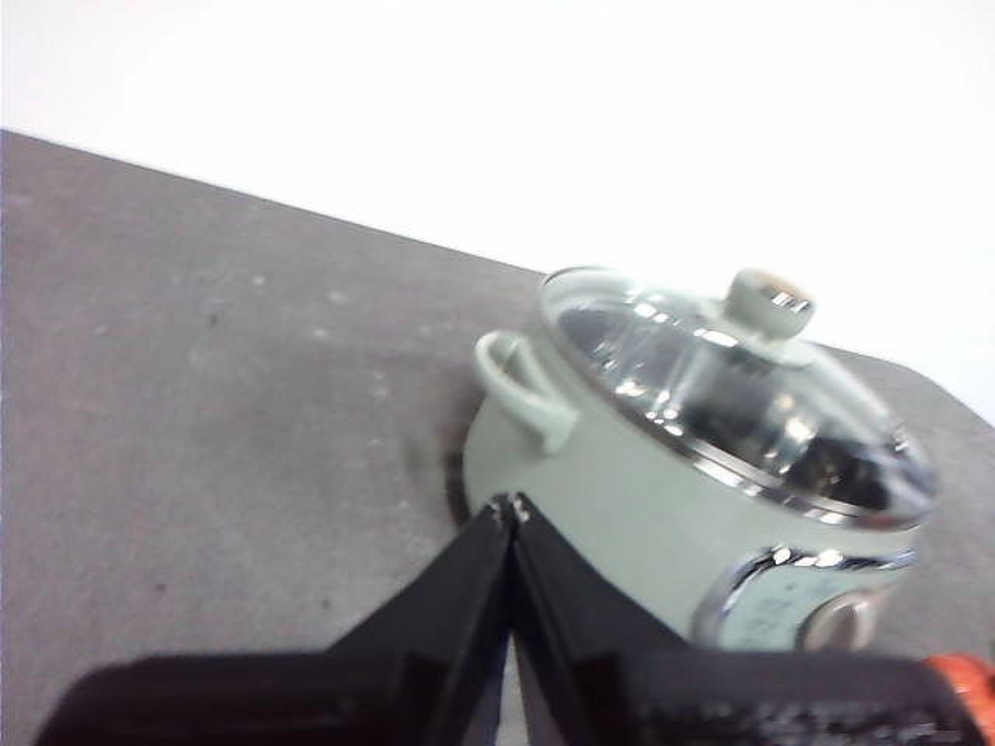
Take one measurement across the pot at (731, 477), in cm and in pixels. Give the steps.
Real size ≈ 21.9 cm
Edges: (523, 331), (909, 564)
Size in the image = sqrt((909 - 523)^2 + (564 - 331)^2) = 451 px
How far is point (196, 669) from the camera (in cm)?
5.6
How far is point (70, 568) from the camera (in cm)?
30.7
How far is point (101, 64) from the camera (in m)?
0.637
